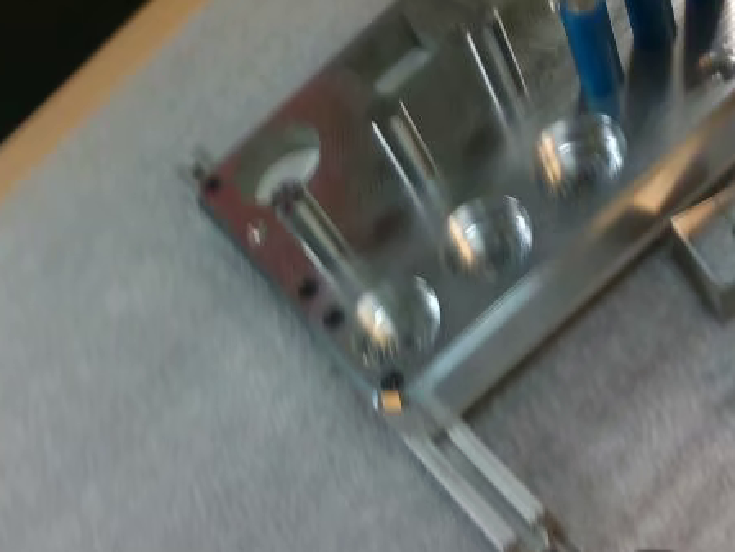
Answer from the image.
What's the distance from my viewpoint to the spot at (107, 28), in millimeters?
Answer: 1037
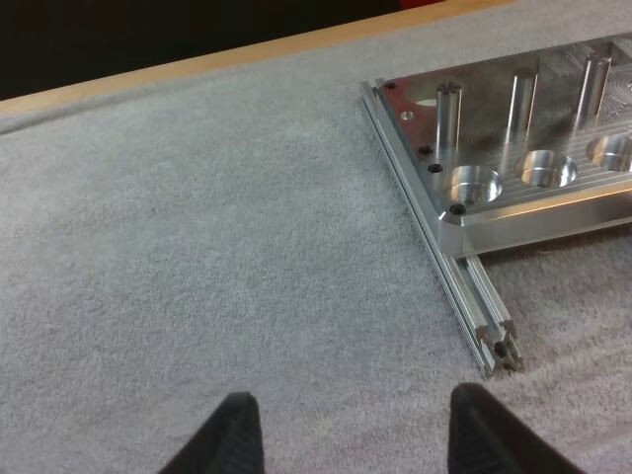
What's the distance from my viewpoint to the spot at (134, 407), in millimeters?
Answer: 378
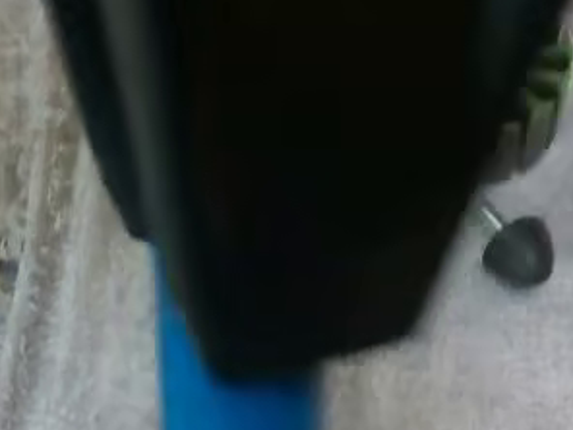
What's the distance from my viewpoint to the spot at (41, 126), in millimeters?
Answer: 366
